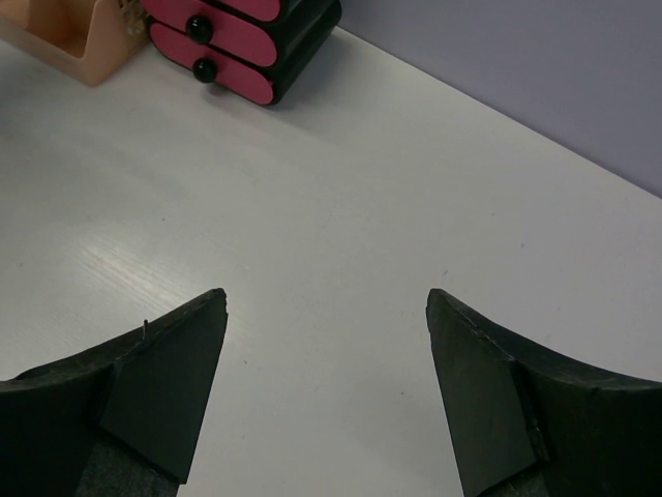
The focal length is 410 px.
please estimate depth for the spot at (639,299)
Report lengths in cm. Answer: About 51.3 centimetres
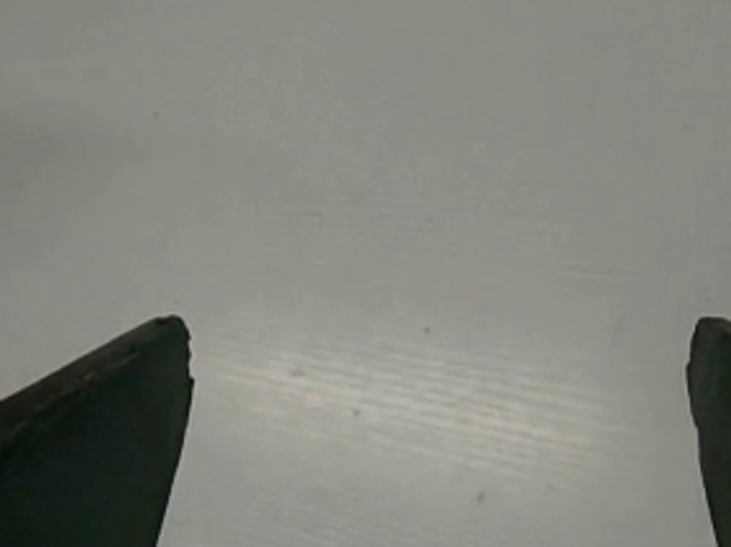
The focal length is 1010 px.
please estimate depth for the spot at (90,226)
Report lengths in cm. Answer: About 48.0 centimetres
